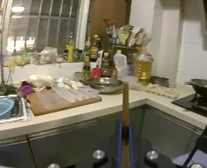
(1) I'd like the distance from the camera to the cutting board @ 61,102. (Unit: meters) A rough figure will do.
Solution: It's 0.71 m away.
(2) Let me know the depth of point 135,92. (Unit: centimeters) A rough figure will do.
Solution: Point 135,92 sits about 100 cm away.
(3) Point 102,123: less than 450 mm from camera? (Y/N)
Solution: N
